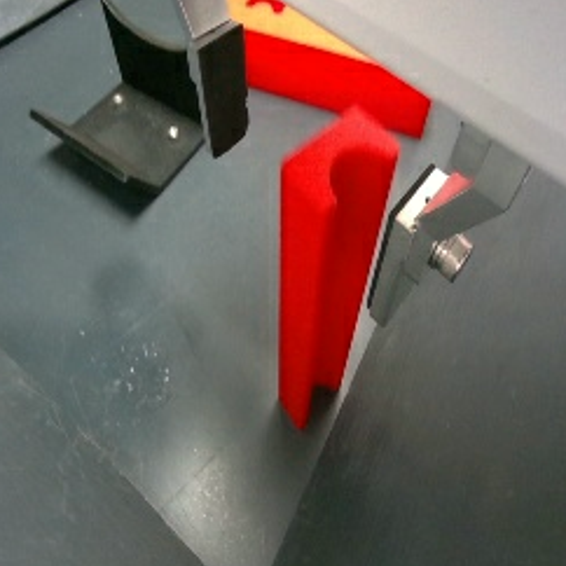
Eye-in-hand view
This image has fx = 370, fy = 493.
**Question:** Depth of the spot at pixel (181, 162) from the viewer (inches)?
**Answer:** Roughly 13.2in.

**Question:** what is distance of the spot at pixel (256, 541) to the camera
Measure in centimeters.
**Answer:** Roughly 20.7cm from the viewpoint.

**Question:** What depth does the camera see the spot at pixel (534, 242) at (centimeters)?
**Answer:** 20.3cm, roughly.

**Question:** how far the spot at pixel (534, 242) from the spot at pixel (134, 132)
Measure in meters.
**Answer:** ~0.335m

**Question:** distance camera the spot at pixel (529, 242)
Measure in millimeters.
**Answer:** 205mm.

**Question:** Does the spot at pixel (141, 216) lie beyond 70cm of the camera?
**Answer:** No.

